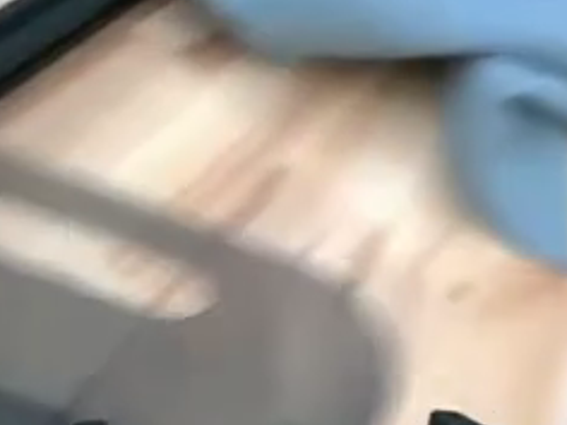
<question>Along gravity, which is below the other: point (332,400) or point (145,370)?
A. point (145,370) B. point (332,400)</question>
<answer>A.</answer>
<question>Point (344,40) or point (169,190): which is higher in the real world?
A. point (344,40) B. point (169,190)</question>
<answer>A.</answer>
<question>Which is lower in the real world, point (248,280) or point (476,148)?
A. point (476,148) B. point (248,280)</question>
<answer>A.</answer>
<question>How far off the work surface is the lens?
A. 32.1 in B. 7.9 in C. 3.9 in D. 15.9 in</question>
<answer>B.</answer>
